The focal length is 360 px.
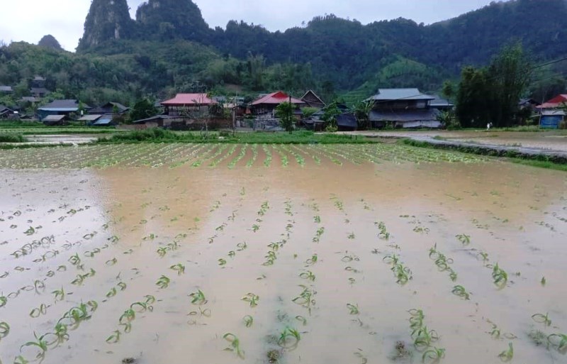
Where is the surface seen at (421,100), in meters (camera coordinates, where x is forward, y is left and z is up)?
(42.59, -16.20, 9.58)

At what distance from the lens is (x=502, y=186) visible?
28.5 feet

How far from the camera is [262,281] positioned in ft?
12.0

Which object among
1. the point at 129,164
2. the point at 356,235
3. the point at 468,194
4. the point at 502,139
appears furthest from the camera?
the point at 502,139

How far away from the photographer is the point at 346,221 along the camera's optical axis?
584 cm

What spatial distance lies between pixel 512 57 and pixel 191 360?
4386 cm

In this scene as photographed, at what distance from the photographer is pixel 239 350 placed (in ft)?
8.43

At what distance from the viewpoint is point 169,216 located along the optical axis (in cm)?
621

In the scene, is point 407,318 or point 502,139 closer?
point 407,318

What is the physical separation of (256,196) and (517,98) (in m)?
40.4

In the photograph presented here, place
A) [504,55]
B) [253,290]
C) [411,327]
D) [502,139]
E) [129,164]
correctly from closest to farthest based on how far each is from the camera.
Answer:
[411,327]
[253,290]
[129,164]
[502,139]
[504,55]

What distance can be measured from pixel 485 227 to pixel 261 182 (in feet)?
18.2

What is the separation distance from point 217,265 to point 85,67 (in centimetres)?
7667

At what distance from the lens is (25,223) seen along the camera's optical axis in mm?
5883

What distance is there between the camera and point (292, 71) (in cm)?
6688

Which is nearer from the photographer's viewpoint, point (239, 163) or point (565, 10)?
point (239, 163)

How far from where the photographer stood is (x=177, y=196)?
25.6 ft

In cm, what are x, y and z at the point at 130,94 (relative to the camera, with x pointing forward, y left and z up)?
(6631, 2794, 1608)

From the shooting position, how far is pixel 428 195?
306 inches

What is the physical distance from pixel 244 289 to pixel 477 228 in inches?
149

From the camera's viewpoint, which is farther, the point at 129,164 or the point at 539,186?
the point at 129,164

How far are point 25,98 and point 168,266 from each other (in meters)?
66.2

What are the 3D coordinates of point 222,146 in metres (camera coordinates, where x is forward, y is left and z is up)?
(22.23, 3.76, 2.17)
